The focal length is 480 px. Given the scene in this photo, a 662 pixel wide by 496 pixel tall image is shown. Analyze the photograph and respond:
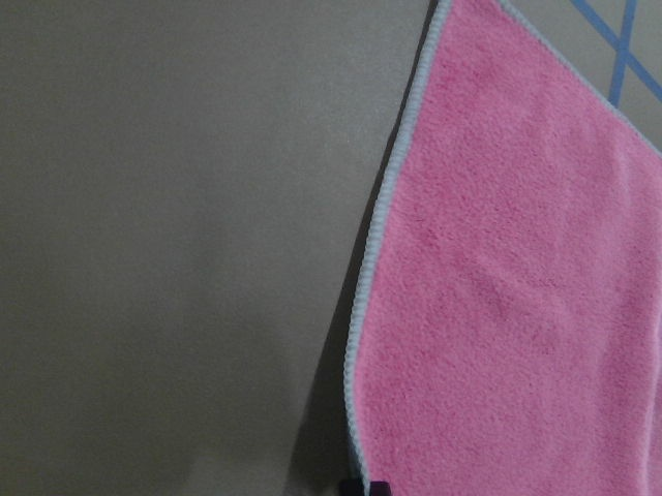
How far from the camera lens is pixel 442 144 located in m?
0.20

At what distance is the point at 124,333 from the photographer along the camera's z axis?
13.9cm

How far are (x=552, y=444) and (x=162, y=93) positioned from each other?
0.22 m

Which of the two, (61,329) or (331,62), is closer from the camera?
(61,329)

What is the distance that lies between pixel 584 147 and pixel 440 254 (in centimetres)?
12.0

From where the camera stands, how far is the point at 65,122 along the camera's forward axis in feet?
0.45

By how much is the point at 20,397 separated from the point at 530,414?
0.20 m

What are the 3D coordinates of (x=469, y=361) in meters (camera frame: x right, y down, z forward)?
(0.057, 0.046, 0.199)

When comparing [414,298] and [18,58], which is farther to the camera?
[414,298]

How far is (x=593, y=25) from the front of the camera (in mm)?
275

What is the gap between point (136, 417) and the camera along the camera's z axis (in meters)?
0.14

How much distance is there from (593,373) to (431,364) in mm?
104

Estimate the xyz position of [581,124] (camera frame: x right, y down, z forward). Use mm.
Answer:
(134, -67, 255)

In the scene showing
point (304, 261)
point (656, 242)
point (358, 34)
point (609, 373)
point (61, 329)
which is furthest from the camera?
point (656, 242)

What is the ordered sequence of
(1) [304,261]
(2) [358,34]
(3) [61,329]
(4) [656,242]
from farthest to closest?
(4) [656,242] → (2) [358,34] → (1) [304,261] → (3) [61,329]

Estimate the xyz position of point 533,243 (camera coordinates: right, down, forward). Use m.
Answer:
(0.094, -0.003, 0.224)

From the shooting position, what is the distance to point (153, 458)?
0.14 metres

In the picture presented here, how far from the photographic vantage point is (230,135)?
16.1 centimetres

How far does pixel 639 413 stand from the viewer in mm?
248

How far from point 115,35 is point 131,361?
9.8 centimetres

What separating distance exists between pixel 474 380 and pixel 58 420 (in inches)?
5.92

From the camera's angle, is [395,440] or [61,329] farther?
[395,440]

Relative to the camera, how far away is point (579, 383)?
0.23 metres
